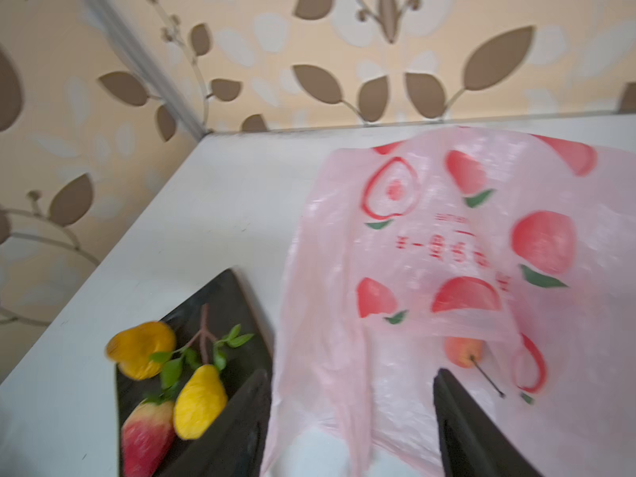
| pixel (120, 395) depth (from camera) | 0.40 metres |
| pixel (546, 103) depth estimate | 0.41 metres |
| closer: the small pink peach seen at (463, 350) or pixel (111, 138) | the small pink peach seen at (463, 350) |
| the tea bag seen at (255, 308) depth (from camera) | no tea bag in view |
